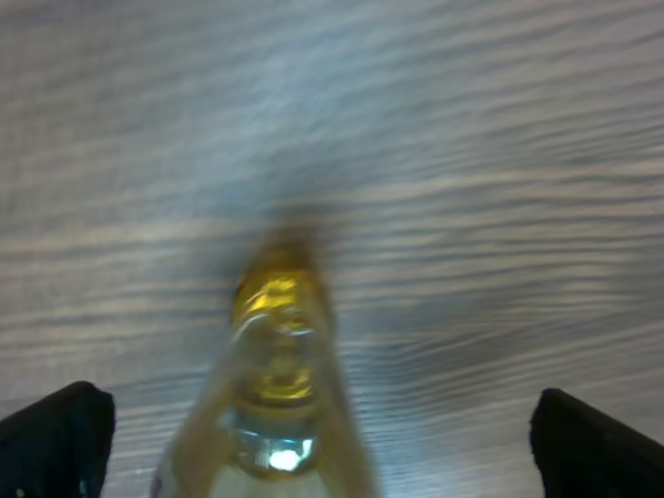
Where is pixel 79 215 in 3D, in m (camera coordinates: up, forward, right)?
(0.015, 0.188, -0.108)

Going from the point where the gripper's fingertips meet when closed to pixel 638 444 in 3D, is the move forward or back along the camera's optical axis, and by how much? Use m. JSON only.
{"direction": "back", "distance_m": 0.025}

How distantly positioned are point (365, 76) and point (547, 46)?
7.8 centimetres

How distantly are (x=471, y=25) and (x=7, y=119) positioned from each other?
0.20m

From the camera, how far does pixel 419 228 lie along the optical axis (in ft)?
0.65

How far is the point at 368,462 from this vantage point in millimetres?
215

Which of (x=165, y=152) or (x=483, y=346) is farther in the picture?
(x=483, y=346)

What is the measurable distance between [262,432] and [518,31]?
20.3cm

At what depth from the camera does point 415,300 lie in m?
0.20

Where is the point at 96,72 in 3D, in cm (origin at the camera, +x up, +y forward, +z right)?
(7.2, 18.0, -9.7)

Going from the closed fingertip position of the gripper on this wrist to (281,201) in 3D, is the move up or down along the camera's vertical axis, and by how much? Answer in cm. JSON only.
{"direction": "up", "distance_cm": 5.4}

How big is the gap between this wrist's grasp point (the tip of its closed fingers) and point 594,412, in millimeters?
53

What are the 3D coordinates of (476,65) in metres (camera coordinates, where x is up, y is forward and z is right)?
(0.077, 0.191, 0.061)

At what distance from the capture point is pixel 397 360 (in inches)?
8.18

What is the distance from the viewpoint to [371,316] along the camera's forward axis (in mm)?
204

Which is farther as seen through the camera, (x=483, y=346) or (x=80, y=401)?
(x=483, y=346)

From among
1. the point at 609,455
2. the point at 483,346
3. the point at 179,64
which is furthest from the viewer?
the point at 483,346

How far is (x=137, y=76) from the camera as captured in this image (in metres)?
0.18

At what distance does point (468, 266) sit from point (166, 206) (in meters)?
0.14

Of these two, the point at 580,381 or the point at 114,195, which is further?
the point at 580,381

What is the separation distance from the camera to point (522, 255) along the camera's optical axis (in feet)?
0.67

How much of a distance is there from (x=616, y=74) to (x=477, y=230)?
0.290 feet

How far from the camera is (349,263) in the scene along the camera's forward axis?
0.20 meters

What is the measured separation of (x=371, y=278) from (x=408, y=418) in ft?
0.23

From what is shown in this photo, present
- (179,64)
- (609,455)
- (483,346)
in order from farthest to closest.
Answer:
1. (483,346)
2. (179,64)
3. (609,455)

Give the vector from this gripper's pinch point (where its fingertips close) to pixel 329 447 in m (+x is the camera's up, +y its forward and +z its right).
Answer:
(-0.057, 0.110, 0.003)

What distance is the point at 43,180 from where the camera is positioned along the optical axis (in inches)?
7.28
